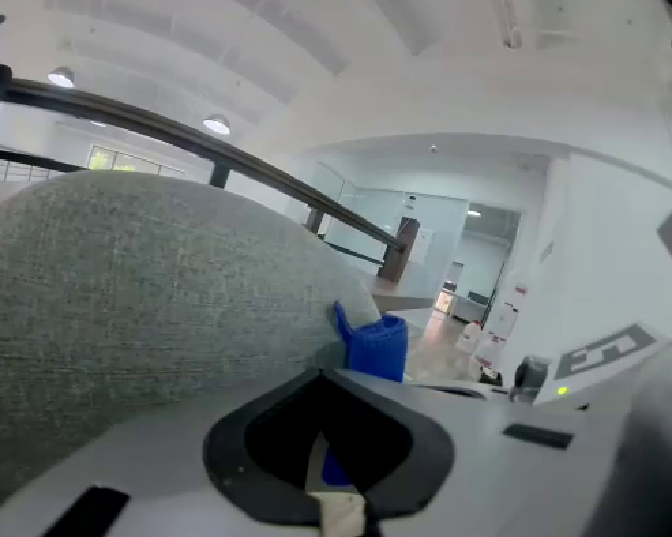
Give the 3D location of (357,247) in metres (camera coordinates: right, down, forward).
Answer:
(0.452, -0.435, 4.227)

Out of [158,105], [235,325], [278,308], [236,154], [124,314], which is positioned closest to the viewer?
[124,314]

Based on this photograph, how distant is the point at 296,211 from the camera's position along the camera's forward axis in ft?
11.40

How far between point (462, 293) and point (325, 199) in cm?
596.8

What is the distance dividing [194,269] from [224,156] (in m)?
0.73

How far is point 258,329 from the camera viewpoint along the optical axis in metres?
0.11

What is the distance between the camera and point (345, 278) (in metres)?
0.17

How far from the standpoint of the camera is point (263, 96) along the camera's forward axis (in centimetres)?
335.2

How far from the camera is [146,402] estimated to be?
0.07 metres

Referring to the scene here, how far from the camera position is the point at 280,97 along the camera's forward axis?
3.39m

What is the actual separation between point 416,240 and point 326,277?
3.78 m

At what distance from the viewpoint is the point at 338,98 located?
8.500ft

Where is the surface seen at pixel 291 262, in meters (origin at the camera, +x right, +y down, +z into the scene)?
(-0.029, -0.004, 0.131)

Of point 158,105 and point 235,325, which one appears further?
point 158,105

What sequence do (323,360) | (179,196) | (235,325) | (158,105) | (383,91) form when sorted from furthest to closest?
(158,105) > (383,91) > (323,360) > (235,325) > (179,196)

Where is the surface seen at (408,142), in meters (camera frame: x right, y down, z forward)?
(0.801, -1.355, 1.994)

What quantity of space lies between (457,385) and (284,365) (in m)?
0.14

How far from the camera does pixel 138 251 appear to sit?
0.07 m

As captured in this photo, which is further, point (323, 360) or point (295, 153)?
point (295, 153)

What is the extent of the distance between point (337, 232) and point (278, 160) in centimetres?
197.3

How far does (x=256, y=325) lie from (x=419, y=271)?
3.72 metres

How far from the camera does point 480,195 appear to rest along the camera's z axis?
291.0cm

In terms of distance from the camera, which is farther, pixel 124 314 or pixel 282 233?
pixel 282 233
